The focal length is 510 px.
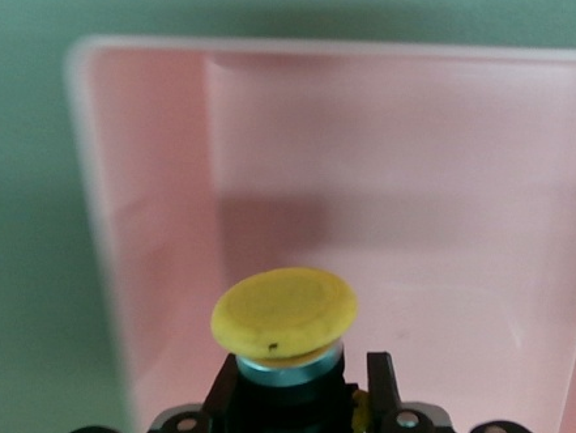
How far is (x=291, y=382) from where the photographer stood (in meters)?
0.131

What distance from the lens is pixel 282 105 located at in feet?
0.887

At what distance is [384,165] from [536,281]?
0.371ft

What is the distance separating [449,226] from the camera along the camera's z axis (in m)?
0.279

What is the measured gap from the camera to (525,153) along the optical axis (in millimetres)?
254

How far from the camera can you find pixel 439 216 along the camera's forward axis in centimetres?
27.8

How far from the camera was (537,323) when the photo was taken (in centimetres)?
29.3

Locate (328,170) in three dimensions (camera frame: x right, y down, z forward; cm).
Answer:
(2.3, -2.6, 28.1)

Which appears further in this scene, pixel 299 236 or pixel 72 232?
pixel 72 232

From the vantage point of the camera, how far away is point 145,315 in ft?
0.790

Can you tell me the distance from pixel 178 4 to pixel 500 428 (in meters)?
0.241

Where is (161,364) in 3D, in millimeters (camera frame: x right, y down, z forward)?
(-61, 72, 259)

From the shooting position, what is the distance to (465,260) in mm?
286

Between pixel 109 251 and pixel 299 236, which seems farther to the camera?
pixel 299 236

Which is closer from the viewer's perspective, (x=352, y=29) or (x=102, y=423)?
(x=352, y=29)

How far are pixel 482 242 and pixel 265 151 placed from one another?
0.133m

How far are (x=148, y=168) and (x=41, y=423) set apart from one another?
285 millimetres
